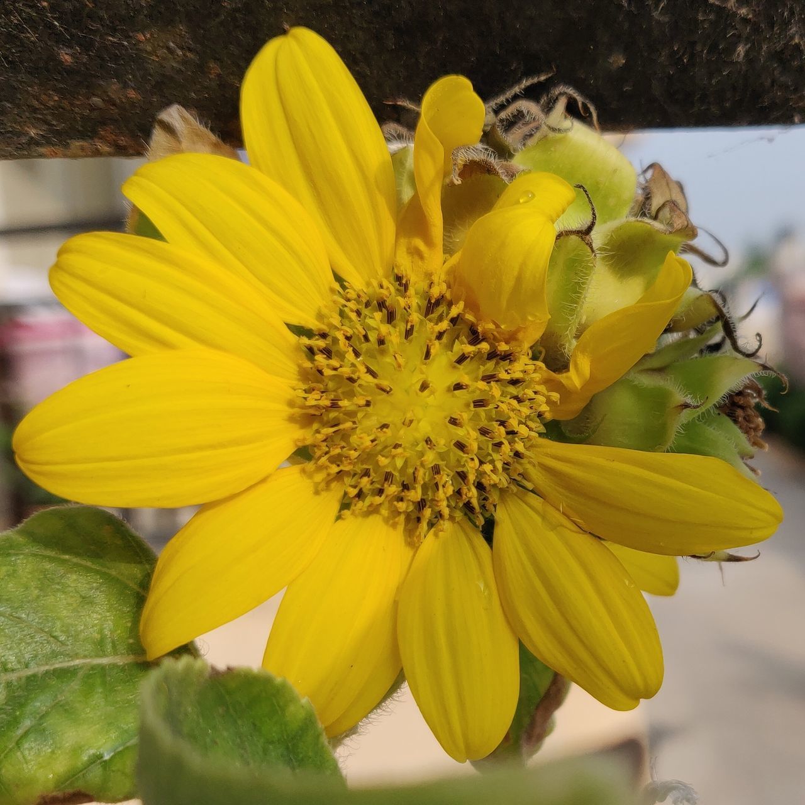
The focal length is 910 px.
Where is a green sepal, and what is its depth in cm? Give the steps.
Pixel: (565, 296)
Edge pixels: (554, 368), (577, 235)
Apparent size = sqrt((577 - 554)^2 + (368 - 235)^2) = 135 px
Physical size: about 2.1 cm
Distance from the camera = focal length * physical size / apparent size = 910 * 2.1 / 135 = 14.2 cm
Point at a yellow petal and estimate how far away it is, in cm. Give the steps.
Pixel: (158, 433)
Edge pixels: (16, 451), (289, 413)
Apparent size = sqrt((289 - 16)^2 + (451 - 413)^2) = 276 px
Physical size: about 4.0 cm
Distance from the camera = focal length * physical size / apparent size = 910 * 4.0 / 276 = 13.2 cm
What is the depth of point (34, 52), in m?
0.15
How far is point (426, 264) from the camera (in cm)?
15.2
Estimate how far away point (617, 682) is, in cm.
14.0
